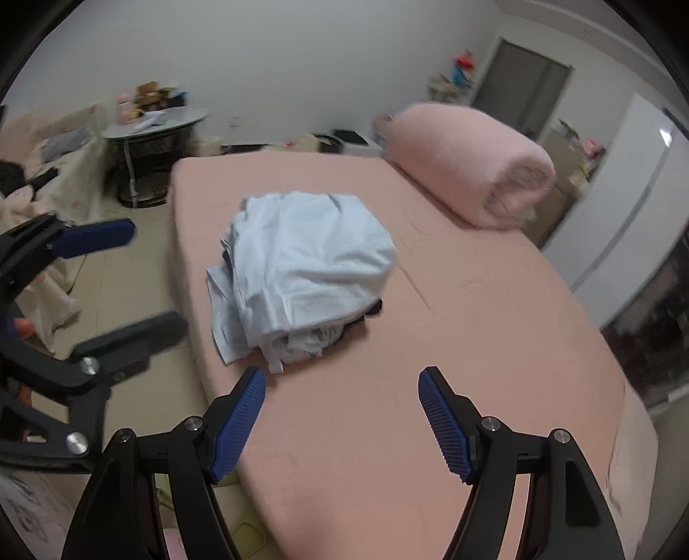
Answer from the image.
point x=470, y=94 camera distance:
75.6 inches.
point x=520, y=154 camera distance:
27.6 inches.
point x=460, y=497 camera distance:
12.3 inches.
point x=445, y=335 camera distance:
20.6 inches.
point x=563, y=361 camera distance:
23.8 inches.
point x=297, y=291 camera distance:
12.1 inches.
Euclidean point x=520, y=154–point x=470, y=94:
84.4 inches.
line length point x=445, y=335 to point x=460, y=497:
12.6 inches.
